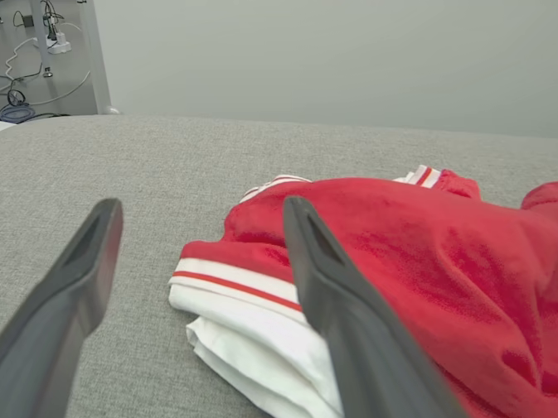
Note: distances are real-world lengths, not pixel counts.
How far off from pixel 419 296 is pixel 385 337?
0.095 metres

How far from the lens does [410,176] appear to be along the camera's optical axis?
0.320 metres

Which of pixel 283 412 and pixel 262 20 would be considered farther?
pixel 262 20

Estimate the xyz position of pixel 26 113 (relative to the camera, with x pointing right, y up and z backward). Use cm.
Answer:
(-79.9, 30.6, -114.6)

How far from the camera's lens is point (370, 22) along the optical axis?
573mm

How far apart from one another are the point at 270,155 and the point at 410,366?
0.290m

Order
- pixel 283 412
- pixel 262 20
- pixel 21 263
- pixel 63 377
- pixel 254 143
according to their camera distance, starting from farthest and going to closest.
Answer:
pixel 262 20 → pixel 254 143 → pixel 21 263 → pixel 283 412 → pixel 63 377

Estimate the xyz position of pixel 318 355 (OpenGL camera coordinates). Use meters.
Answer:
(0.014, -0.055, -0.163)

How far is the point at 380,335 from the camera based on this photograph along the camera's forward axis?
0.074m

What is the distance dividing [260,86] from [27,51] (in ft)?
5.148

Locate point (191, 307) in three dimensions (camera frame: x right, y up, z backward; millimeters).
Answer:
(-44, -49, -201)

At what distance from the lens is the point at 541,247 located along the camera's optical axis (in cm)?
17.7

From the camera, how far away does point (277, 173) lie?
1.061ft

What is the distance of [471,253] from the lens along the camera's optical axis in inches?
6.57

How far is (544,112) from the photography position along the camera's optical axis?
0.652 metres

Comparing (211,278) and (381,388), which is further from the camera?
(211,278)

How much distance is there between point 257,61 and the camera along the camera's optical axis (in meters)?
0.612

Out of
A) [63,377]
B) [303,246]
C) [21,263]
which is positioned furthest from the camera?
[21,263]

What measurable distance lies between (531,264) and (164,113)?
0.606 meters

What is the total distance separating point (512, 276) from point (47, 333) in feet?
0.512

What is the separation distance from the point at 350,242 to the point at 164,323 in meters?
0.103

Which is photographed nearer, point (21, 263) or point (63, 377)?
point (63, 377)

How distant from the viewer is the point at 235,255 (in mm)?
205
